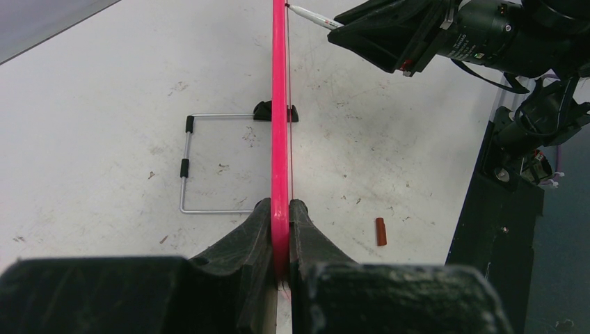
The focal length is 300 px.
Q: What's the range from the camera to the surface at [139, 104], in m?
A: 0.450 m
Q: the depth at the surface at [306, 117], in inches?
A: 19.8 in
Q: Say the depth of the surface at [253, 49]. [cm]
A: 54.7 cm
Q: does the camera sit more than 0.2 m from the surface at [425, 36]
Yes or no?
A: Yes
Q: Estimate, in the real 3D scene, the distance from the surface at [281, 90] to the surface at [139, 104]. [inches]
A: 16.2 in
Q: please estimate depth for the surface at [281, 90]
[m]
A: 0.115 m
